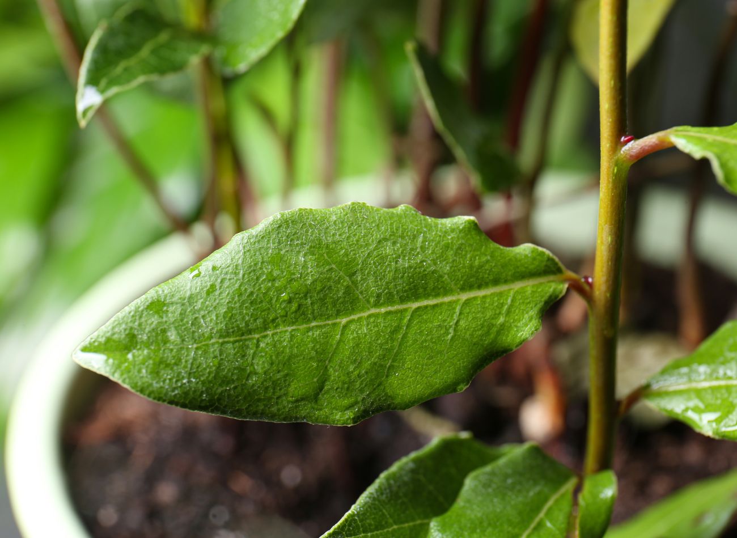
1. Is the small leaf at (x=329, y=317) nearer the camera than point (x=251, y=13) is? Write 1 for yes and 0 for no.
1
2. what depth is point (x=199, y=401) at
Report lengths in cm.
15.1 centimeters, roughly.
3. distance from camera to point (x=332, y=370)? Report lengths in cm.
About 15.6 centimeters from the camera.
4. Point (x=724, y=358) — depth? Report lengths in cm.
It's 17.5 centimeters away.
